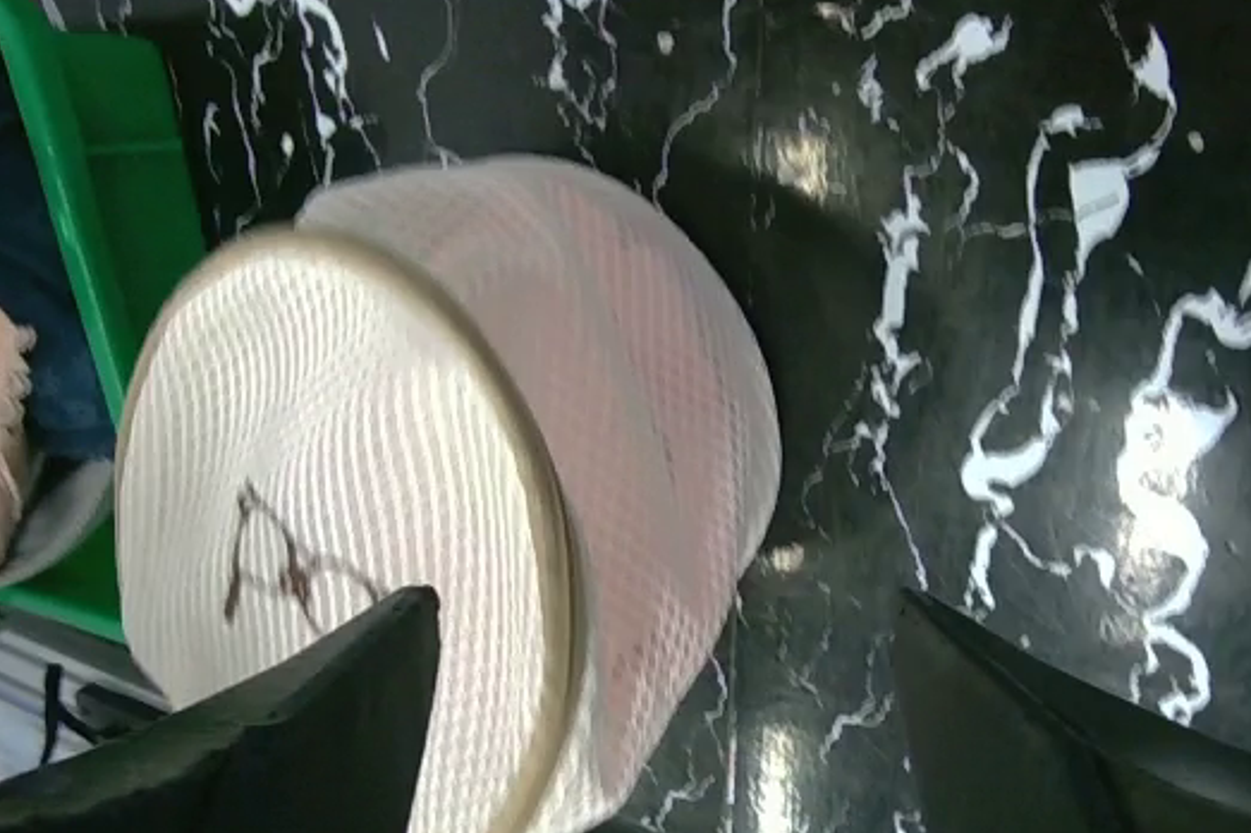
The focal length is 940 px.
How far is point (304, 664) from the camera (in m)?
0.111
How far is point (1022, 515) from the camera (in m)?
0.261
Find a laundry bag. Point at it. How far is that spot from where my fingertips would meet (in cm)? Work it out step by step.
Where the fingertips would meet: at (658, 613), depth ≈ 14.9 cm
Laundry bag: at (481, 386), depth ≈ 18.6 cm
Forward = object depth − fingertip depth = 18.6 − 14.9 = 3.7 cm
Right of the fingertips ≈ -3.5 cm
Down from the fingertips ≈ -4.0 cm
Total distance = √(forward² + right² + down²) = √(3.7² + (-3.5)² + (-4.0)²) = 6.5 cm
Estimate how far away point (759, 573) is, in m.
0.309
